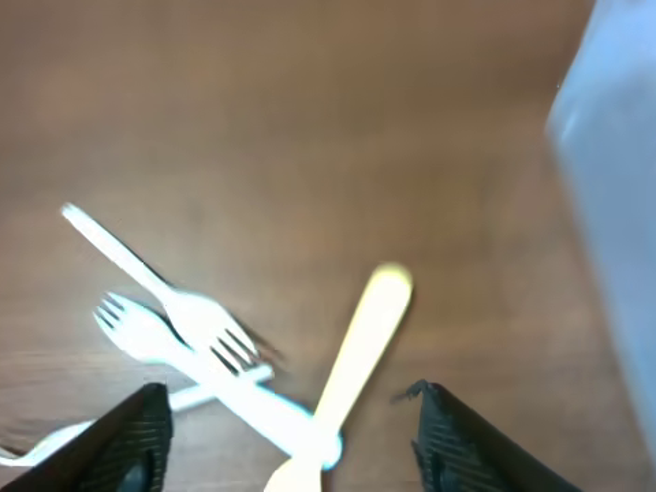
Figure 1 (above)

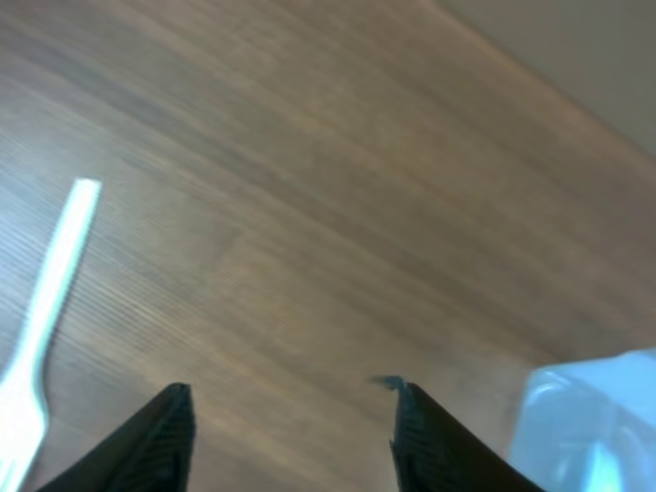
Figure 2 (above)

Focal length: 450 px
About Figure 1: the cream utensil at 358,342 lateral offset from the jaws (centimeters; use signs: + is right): 3.3
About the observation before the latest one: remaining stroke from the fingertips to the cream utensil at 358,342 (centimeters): 11.6
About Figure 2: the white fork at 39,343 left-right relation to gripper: left
